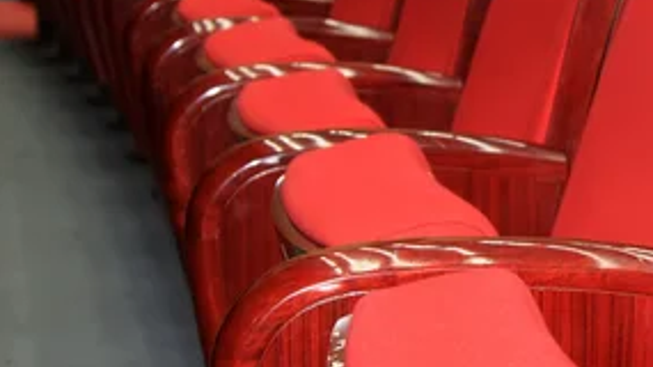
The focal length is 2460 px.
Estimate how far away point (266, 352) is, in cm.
230.5
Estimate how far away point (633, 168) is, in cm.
261.1
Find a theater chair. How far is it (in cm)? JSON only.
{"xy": [482, 49], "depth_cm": 333.4}
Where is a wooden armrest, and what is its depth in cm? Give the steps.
Location: (262, 164)
Endpoints: (184, 237), (564, 159)
Span in pixels = sqrt((564 - 184)**2 + (237 - 159)**2) = 388 px
True span ~ 45.4 cm
Distance = focal length * true span / span in pixels = 2460 * 45.4 / 388 = 287.8 cm
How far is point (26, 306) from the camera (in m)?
3.864
